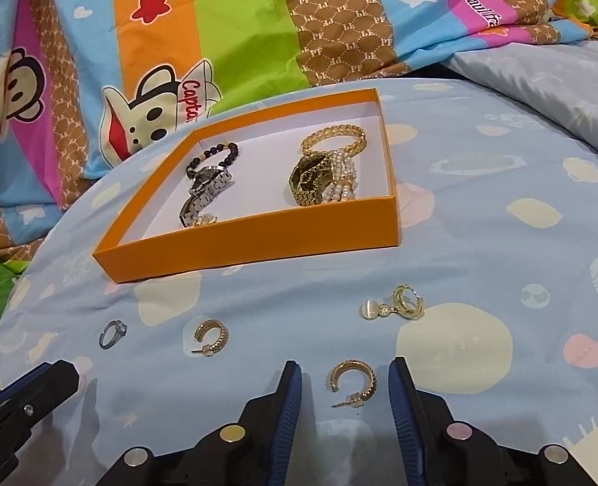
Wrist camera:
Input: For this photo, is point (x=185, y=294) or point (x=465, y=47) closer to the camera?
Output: point (x=185, y=294)
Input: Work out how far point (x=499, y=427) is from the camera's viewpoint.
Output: about 3.4 inches
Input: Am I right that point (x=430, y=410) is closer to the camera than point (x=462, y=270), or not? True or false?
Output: true
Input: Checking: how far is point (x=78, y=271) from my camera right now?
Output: about 10.4 inches
